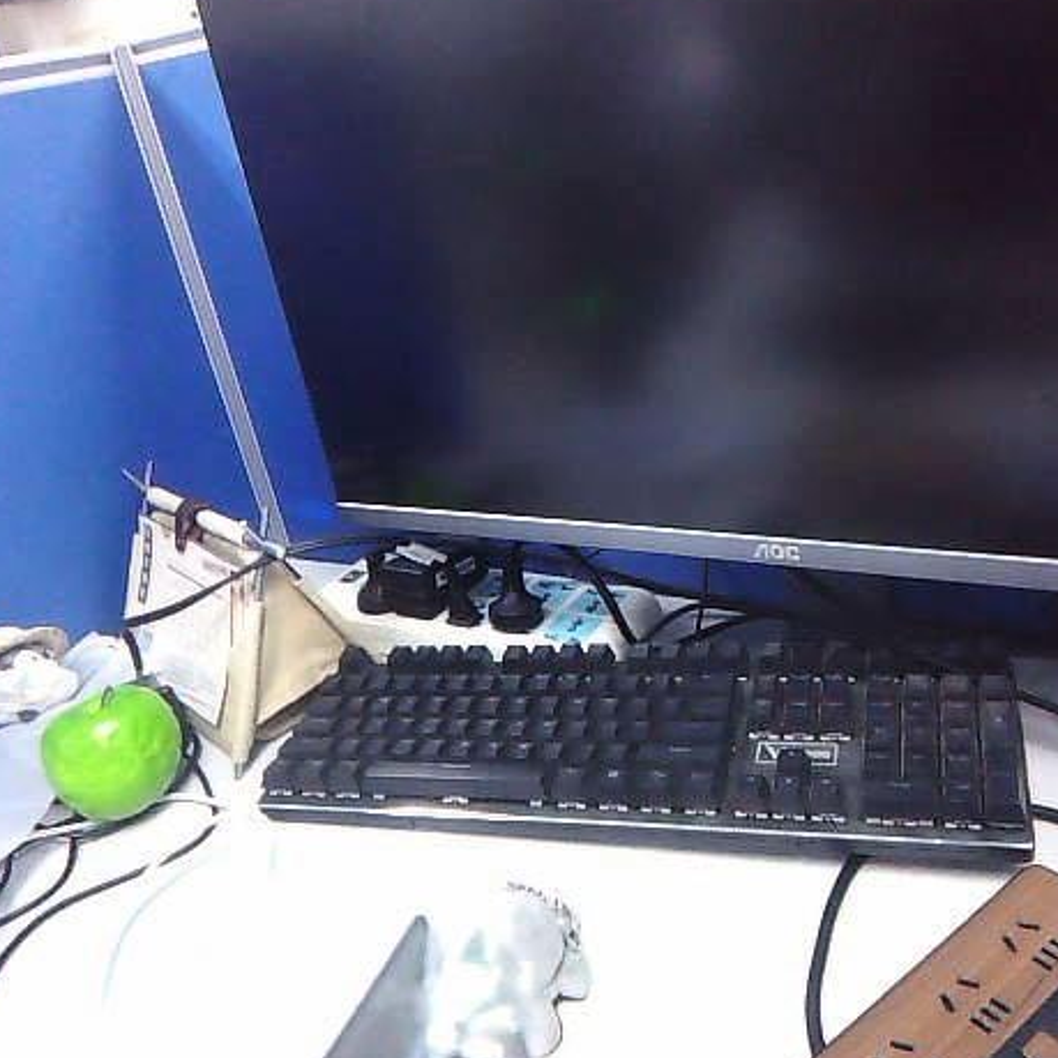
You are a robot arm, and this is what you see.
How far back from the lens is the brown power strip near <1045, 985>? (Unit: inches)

Depth: 16.3 inches.

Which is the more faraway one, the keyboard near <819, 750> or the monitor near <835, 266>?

The keyboard sits farther back.

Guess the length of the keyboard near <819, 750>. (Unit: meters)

Probably 0.421 meters.

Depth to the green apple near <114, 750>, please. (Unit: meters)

Depth: 0.638 meters.

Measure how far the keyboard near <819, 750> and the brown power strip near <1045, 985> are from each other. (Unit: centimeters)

About 16.4 centimeters apart.

